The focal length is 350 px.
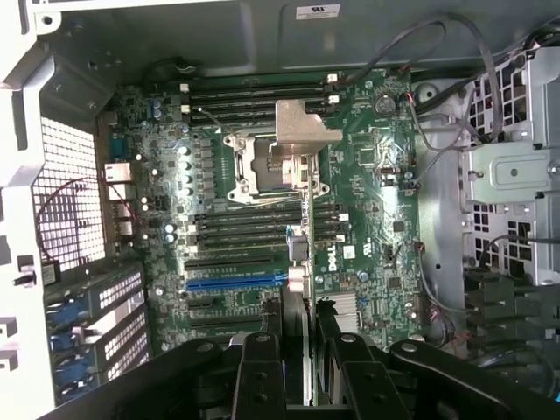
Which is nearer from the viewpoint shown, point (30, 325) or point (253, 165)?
point (30, 325)

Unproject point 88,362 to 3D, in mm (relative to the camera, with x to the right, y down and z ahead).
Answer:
(-137, 107, 245)

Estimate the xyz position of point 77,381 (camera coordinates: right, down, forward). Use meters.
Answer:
(-0.145, 0.120, 0.244)

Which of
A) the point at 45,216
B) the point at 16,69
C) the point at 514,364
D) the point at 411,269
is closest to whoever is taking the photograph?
the point at 16,69

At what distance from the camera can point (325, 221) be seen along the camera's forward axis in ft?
1.15

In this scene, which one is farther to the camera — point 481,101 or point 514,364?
point 481,101

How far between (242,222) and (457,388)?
279 mm

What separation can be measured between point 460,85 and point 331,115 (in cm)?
14.7

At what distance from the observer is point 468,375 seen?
0.09m

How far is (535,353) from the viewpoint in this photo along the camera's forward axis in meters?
0.27

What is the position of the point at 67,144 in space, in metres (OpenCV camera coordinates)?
(-0.166, -0.055, 0.268)

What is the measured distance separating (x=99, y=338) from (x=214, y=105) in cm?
23.1

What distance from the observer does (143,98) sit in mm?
345

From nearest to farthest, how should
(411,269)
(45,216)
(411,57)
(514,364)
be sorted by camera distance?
(45,216), (514,364), (411,57), (411,269)

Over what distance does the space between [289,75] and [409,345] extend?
0.987ft

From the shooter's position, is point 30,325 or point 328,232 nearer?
point 30,325

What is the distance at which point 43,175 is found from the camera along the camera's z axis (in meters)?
0.23

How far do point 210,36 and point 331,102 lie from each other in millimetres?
127

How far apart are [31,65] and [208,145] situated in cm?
15.9

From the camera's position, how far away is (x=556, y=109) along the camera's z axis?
27.8cm

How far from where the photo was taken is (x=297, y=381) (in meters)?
0.12

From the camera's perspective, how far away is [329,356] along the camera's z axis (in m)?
0.11

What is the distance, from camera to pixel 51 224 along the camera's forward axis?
239 millimetres
